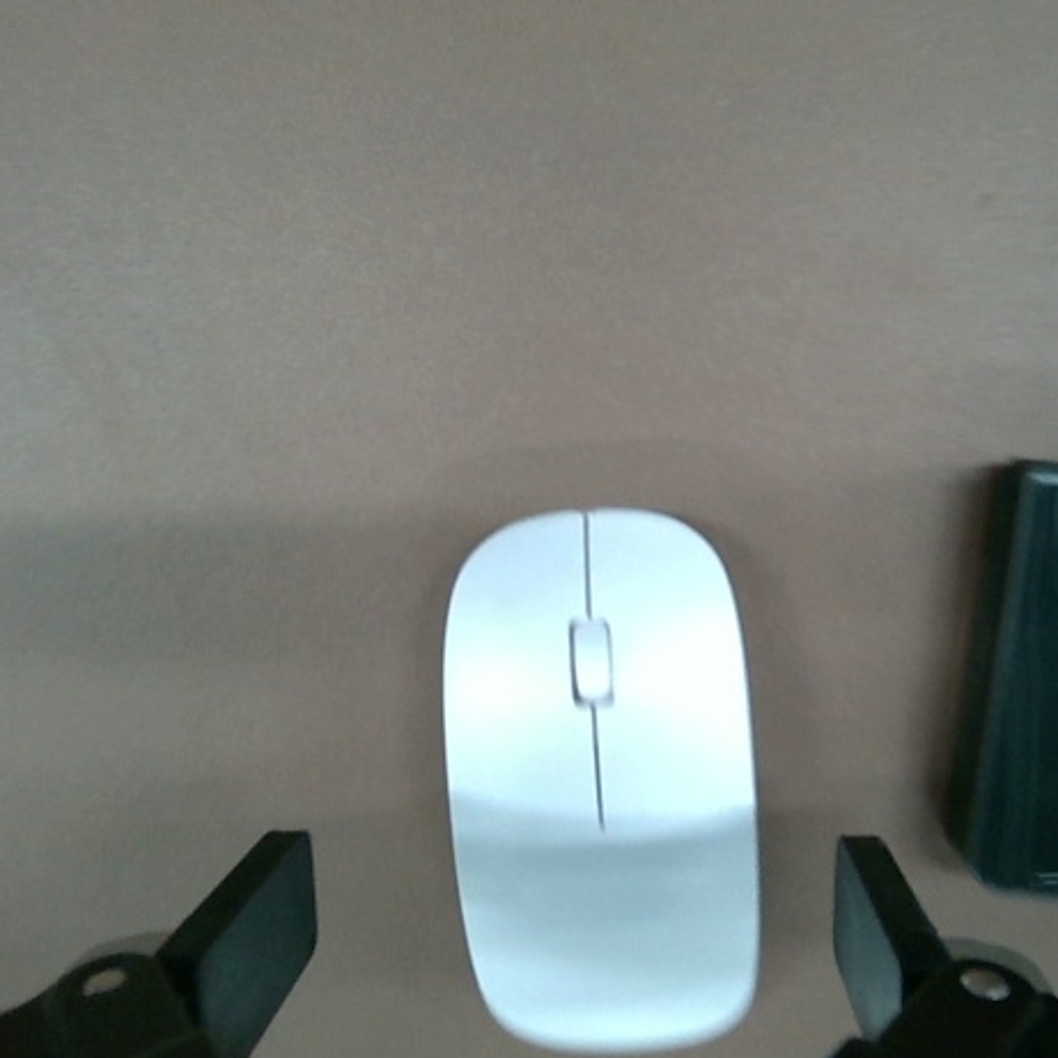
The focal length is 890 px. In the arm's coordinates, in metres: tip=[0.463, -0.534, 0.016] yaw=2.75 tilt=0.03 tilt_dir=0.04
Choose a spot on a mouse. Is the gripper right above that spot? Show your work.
Mouse: pixel (602, 779)
Going straight down, the gripper lands at: (575, 896)
Error right in the image ≈ 0.005 m
Error up in the image ≈ 0.024 m
Image right, in the arm's axes = (cos(yaw), sin(yaw)) = (cos(2.75), sin(2.75)) = (-0.924, 0.382)
Image up, in the arm's axes = (-sin(yaw), cos(yaw)) = (-0.382, -0.924)
Move = error right × image right + error up × image up = 0.005 × (-0.924, 0.382) + 0.024 × (-0.382, -0.924) = (-0.014, -0.020) m
Goal = tip + move = (0.463, -0.534) + (-0.014, -0.020) = (0.449, -0.554) m
Distance to move = √((-0.014)² + (-0.020)²) = 0.024 m
Lined up (within 0.02 m)? 0.024 ≥ 0.02, so no
